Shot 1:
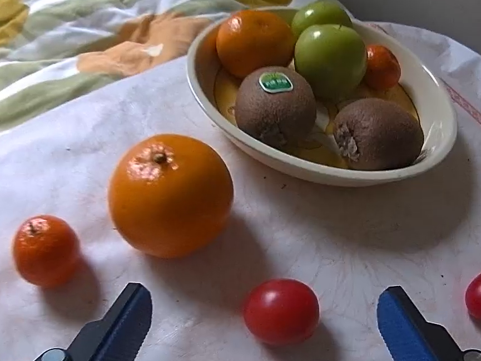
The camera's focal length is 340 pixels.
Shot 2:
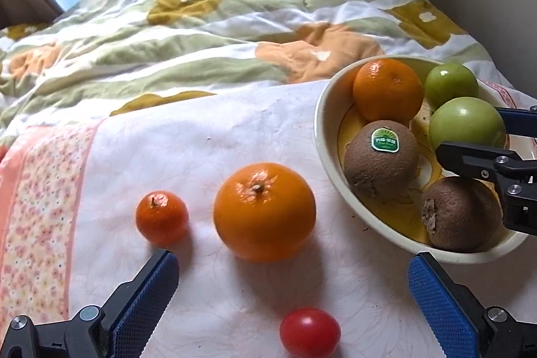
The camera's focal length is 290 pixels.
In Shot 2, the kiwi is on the right.
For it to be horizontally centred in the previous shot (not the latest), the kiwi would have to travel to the left.
